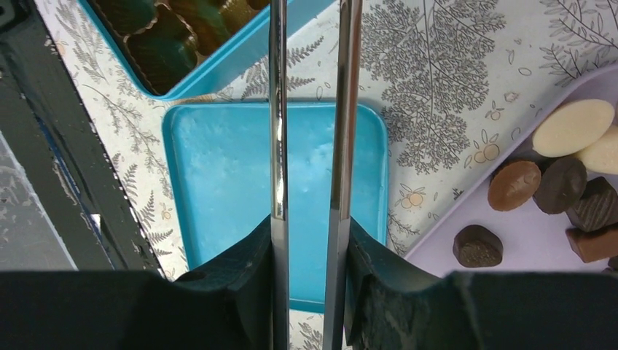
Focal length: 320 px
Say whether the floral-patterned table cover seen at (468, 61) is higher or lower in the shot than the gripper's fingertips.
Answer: higher
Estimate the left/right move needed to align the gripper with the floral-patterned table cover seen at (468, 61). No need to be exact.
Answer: 4 in to the right
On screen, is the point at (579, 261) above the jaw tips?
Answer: no
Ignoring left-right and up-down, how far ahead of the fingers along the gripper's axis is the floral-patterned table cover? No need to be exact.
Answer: 4 in
